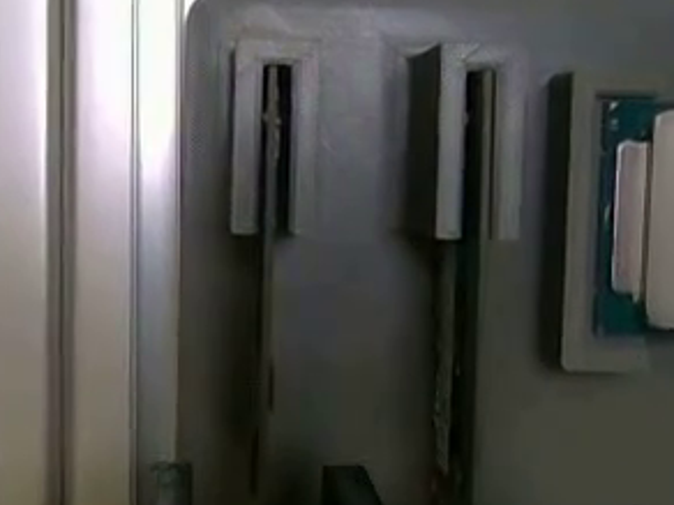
1. What's the 3D distance pixel <135, 61> to the ram at <261, 367> in cm?
6.9 cm
2. How much distance lies between the grey holder at <375, 231> and pixel <467, 243>, point to point in cm?
2.4 cm
3. the depth at the ram at <261, 367> in cm?
18.4 cm
